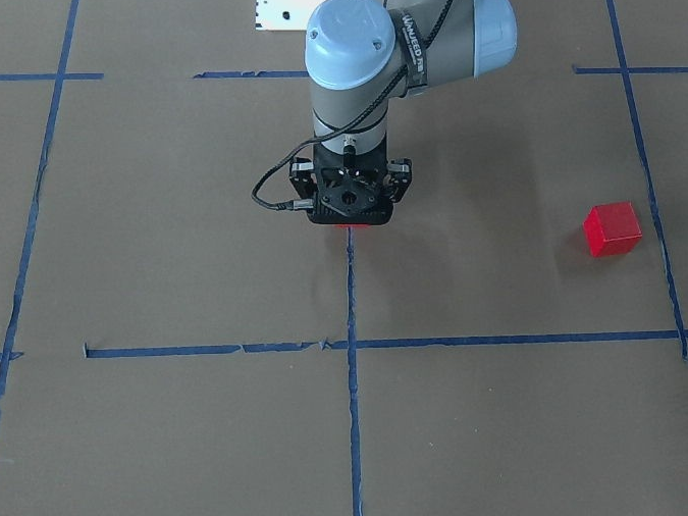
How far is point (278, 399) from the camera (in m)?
0.808
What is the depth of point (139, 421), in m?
0.788
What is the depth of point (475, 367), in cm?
82.7
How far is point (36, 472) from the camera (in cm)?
76.0
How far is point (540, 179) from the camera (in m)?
0.940
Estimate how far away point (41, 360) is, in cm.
81.3
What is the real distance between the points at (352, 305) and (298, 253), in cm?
9.8
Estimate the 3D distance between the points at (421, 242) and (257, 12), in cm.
43.4
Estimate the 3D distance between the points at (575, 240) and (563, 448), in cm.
26.7
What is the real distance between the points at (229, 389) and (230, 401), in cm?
1.4
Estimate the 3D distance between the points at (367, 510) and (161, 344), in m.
0.306
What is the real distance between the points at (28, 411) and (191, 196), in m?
0.315
